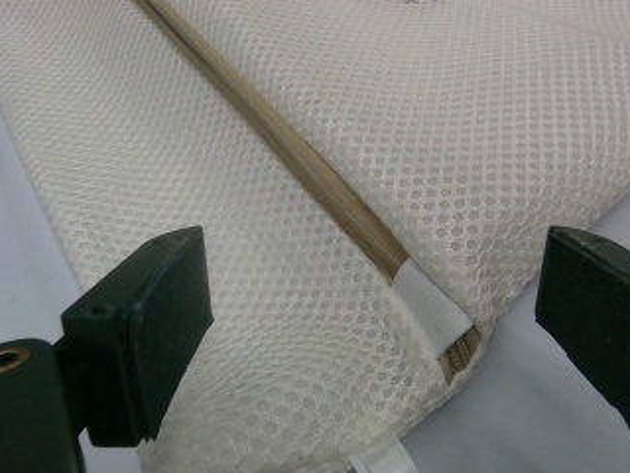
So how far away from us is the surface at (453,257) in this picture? The surface at (453,257) sits 108 millimetres from the camera.
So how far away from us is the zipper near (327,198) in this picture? The zipper near (327,198) sits 132 millimetres from the camera.
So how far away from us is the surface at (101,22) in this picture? The surface at (101,22) sits 211 millimetres from the camera.
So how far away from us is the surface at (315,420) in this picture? The surface at (315,420) sits 83 millimetres from the camera.
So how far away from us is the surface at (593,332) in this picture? The surface at (593,332) sits 73 millimetres from the camera.
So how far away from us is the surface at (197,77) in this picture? The surface at (197,77) sits 175 millimetres from the camera.
